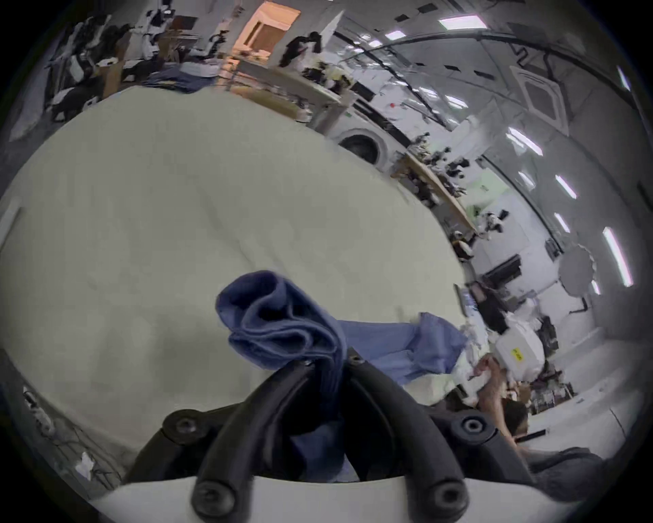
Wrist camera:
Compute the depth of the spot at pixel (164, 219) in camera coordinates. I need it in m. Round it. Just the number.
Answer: 0.22
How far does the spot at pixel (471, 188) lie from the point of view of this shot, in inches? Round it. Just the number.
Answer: 158
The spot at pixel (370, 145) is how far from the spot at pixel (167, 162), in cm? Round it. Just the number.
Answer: 138
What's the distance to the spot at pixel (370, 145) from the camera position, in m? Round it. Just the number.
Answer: 1.27
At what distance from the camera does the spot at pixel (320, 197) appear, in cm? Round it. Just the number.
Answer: 48
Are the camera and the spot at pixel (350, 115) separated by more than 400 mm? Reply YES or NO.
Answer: YES
